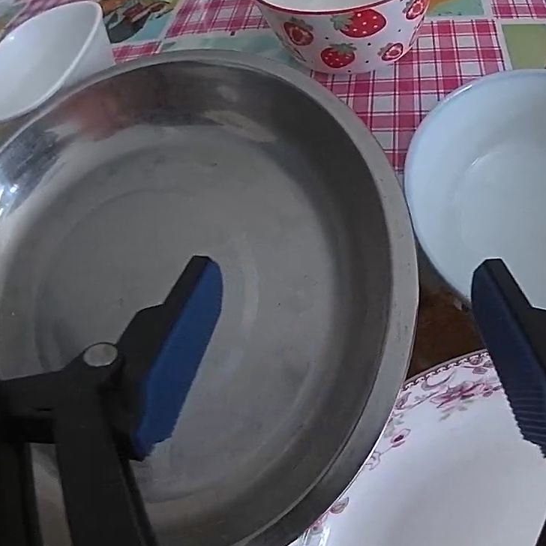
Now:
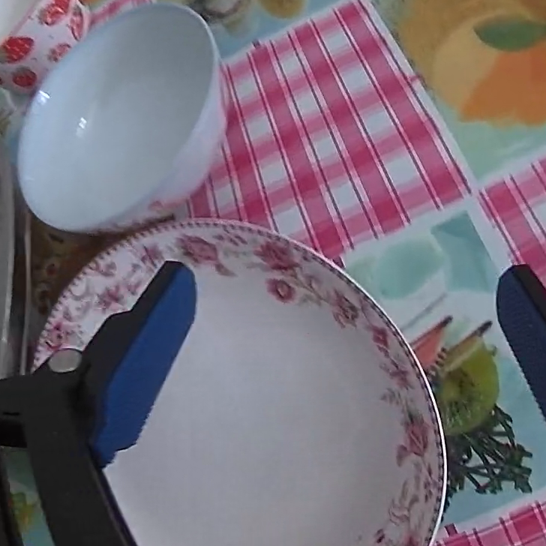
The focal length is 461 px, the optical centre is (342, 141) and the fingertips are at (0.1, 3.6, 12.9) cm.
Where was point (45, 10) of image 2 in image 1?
out of view
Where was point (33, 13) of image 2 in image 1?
out of view
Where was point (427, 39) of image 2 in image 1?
out of view
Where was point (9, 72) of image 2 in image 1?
[330, 41]
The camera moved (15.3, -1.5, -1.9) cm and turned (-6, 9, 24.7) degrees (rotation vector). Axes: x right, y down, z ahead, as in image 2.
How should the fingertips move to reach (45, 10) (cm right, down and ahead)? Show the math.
In image 1: out of view, so can't triangulate
Estimated depth ≈ 24.1 cm
Right of the camera ≈ -19.0 cm
Down from the camera ≈ -8.4 cm
From the fingertips = (right, down, depth) − fingertips = (-19.0, -8.4, 24.1) − (0.1, 3.6, 12.9) = (-19.1, -12.0, 11.2) cm
If I closed now, would that point be between the fingertips? no
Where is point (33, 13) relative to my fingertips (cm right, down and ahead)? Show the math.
In image 1: out of view, so can't triangulate
Estimated depth ≈ 23.3 cm
Right of the camera ≈ -19.4 cm
Down from the camera ≈ -8.0 cm
From the fingertips = (right, down, depth) − fingertips = (-19.4, -8.0, 23.3) − (0.1, 3.6, 12.9) = (-19.5, -11.6, 10.4) cm
If I closed now, would that point be between the fingertips? no
